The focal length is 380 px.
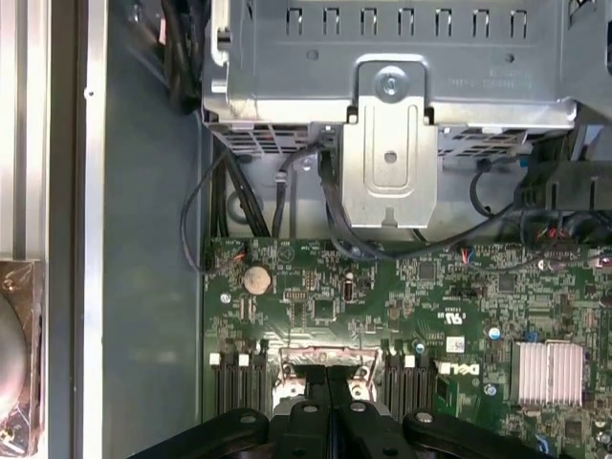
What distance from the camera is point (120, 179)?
0.157 m

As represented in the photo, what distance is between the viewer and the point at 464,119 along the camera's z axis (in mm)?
195

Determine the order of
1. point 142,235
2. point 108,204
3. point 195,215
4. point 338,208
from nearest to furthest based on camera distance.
1. point 108,204
2. point 142,235
3. point 338,208
4. point 195,215

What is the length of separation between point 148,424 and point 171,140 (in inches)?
6.06

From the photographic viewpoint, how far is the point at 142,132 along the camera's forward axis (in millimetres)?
178

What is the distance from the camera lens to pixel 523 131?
0.668 ft

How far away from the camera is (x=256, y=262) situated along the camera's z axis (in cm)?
27.8

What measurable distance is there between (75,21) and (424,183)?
0.526 ft

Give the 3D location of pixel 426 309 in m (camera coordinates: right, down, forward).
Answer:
(0.089, 0.055, 0.276)

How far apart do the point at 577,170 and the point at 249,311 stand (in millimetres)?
221

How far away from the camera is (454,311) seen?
0.276m

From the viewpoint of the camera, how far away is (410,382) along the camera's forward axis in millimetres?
274

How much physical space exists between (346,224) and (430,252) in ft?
0.312

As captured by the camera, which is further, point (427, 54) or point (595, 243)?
point (595, 243)

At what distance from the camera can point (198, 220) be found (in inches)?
10.66

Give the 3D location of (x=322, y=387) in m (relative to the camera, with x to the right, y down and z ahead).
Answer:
(0.007, 0.056, 0.137)

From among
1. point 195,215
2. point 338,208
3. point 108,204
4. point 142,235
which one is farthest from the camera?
point 195,215

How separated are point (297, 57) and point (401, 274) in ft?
0.536

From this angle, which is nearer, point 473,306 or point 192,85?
point 192,85

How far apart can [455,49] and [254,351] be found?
23.0 cm

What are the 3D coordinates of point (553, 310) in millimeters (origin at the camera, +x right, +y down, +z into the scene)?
(182, 56, 273)

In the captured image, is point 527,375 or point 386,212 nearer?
point 386,212

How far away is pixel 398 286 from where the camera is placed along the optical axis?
0.276m
